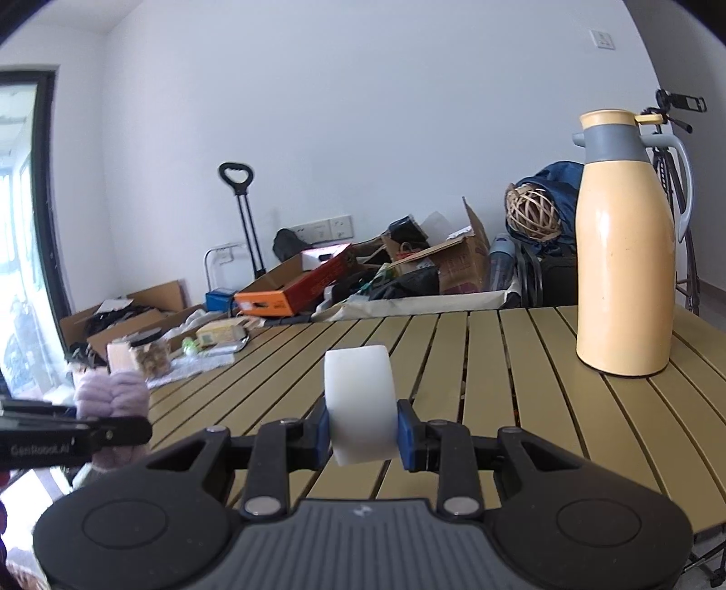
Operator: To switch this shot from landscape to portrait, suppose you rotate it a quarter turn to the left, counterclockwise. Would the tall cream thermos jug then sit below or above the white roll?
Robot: above
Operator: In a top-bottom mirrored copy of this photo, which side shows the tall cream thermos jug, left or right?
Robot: right
